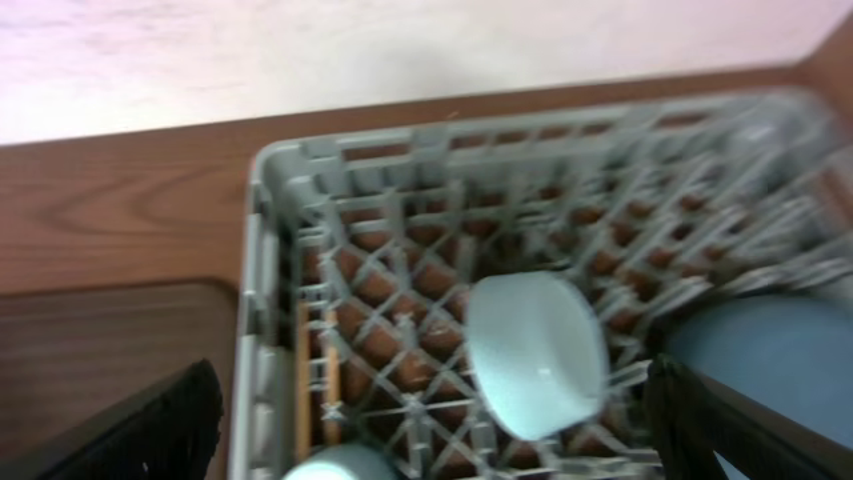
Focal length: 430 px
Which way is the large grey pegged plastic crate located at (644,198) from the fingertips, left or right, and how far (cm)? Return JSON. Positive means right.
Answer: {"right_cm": 21.4}
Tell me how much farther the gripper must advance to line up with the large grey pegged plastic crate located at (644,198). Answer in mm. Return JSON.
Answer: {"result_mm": 328}
